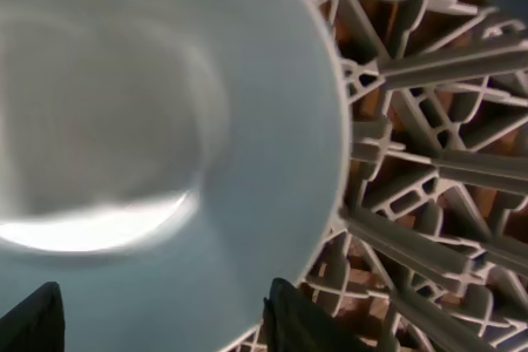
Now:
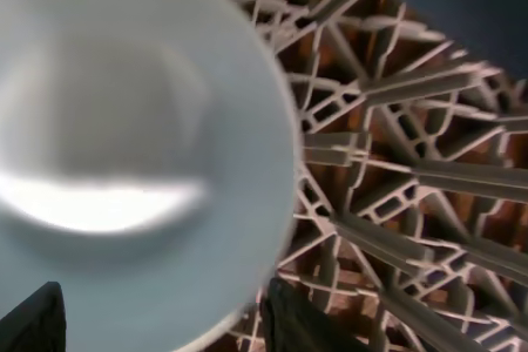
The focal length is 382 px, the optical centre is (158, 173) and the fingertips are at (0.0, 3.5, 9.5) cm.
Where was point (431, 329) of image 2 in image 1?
[444, 332]
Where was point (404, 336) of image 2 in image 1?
[414, 338]
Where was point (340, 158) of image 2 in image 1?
[372, 154]
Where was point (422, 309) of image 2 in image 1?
[437, 311]
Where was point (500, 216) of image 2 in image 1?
[524, 212]
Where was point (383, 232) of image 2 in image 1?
[398, 230]
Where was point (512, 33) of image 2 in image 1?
out of view
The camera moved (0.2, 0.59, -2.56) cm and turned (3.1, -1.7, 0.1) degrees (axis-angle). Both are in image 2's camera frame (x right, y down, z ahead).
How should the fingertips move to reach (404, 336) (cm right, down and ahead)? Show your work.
In image 1: (414, 338)
Lens distortion: small
Without the rotation = (414, 338) rotated by (-3.1, 1.7, -0.1) degrees = (438, 366)
Shift in x = 438 - 404 = 34 px
Pixels from centre = 438 - 158 = 280 px
Depth = (focal length * move right - pixels from centre * move ahead) / shift = (382 * 0.2 - 280 * (-2.56)) / 34 = (76.4 - (-716.8)) / 34 = 793.2 / 34 = 23.3 cm
Right of the camera ~ 15.2 cm
Down from the camera ~ 10.0 cm
Offset = (right, down, depth) - fingertips = (15.2, 10.0, 23.3) - (0.0, 3.5, 9.5) = (15.2, 6.5, 13.8) cm
Between the fingers? no
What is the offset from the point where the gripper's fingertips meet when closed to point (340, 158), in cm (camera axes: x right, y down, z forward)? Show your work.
In image 1: (372, 154)
Lens distortion: small
Without the rotation = (372, 154) rotated by (-3.1, 1.7, -0.1) degrees = (387, 174)
Shift in x = 387 - 340 = 47 px
Pixels from centre = 387 - 158 = 229 px
Depth = (focal length * move right - pixels from centre * move ahead) / shift = (382 * 0.2 - 229 * (-2.56)) / 47 = (76.4 - (-586.24)) / 47 = 662.64 / 47 = 14.1 cm
Right of the camera = (x - centre x) * depth / focal length = (340 - 158) * 14.1 / 382 = 6.7 cm
Down from the camera = (y - centre y) * depth / focal length = (158 - 173) * 14.1 / 382 = -0.6 cm
Offset = (right, down, depth) - fingertips = (6.7, -0.6, 14.1) - (0.0, 3.5, 9.5) = (6.7, -4.1, 4.6) cm
Between the fingers? no
